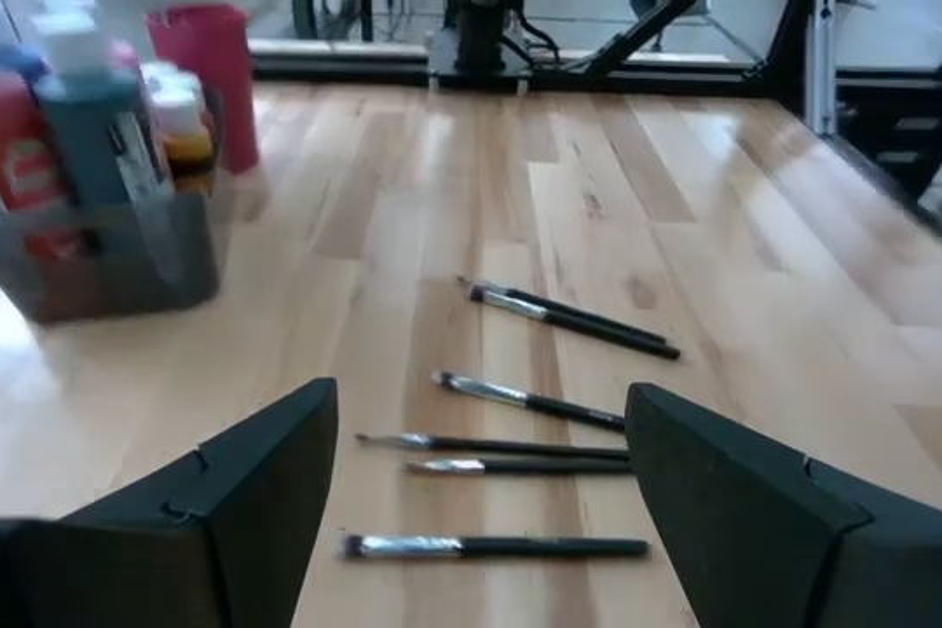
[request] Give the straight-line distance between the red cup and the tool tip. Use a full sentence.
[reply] Right now, the red cup is 44.4 cm from the gripper tips.
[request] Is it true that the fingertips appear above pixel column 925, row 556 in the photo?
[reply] Yep.
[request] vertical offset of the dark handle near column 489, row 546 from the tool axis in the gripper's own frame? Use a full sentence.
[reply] Relative to where the jaws point in the wrist view, the dark handle near column 489, row 546 is 12.0 cm down.
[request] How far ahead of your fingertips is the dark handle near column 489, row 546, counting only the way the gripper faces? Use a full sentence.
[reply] The dark handle near column 489, row 546 lies ahead of the gripper tips, along the gripper axis, by 9.9 cm.
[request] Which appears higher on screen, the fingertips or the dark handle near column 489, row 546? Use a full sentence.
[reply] The fingertips are higher in the image.
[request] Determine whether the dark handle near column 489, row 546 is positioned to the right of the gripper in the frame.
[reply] Yep
